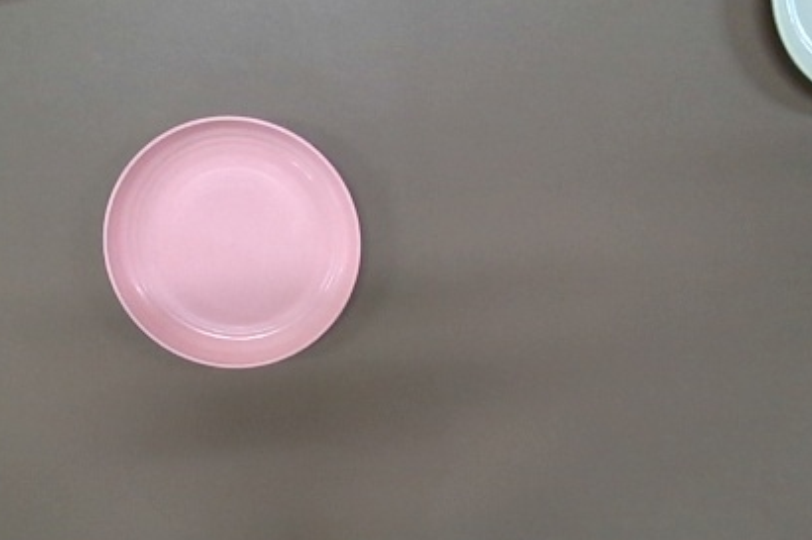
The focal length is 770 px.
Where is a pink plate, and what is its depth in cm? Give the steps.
Pixel: (232, 240)
Edge pixels: (103, 243), (361, 243)
Apparent span = 361 - 103 = 258 px
Actual span ~ 19.9 cm
Depth = focal length * actual span / apparent span = 770 * 19.9 / 258 = 59.4 cm
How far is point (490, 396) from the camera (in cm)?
65.3
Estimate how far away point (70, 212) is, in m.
0.611
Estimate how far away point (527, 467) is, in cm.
66.9
